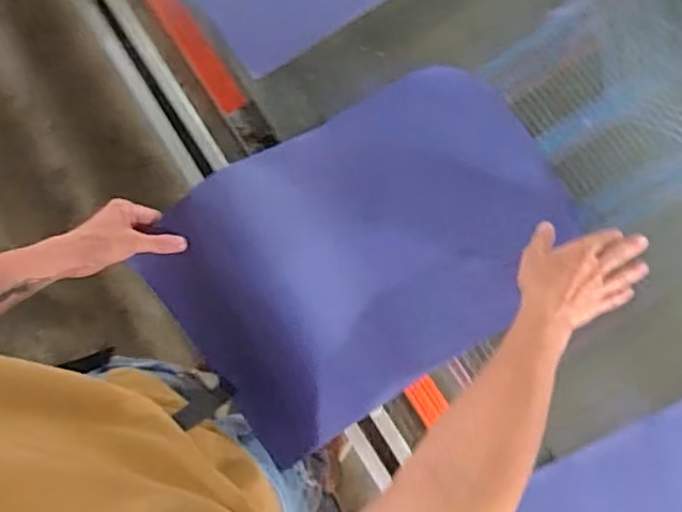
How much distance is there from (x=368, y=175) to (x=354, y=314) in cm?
17.0

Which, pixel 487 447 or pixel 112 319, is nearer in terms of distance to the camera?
pixel 487 447

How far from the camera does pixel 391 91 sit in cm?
78.1

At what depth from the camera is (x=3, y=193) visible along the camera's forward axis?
169.4cm

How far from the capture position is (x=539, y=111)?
763mm

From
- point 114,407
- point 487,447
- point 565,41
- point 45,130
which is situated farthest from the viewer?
point 45,130

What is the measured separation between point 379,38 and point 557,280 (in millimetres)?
400

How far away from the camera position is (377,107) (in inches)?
30.40

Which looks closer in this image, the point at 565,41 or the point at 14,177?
the point at 565,41

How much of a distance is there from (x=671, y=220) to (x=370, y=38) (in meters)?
0.44

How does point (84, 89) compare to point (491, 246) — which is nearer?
point (491, 246)

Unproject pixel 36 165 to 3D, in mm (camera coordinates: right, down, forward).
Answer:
(-837, -249, 1726)

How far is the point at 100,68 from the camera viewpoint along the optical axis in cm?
176.7

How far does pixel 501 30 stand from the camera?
0.80 meters

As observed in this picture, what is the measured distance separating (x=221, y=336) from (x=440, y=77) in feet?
1.39

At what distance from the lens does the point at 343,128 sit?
76.3 centimetres

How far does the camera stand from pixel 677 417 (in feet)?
2.23

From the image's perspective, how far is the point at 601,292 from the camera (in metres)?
0.65

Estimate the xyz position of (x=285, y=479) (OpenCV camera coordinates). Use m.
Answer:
(-0.064, 0.259, 0.716)

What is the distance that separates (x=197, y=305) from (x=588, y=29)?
0.61 m

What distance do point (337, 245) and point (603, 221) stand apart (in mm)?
325

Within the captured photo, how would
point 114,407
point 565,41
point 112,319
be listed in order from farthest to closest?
point 112,319 → point 565,41 → point 114,407

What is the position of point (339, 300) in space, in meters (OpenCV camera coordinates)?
(-0.001, 0.052, 0.725)
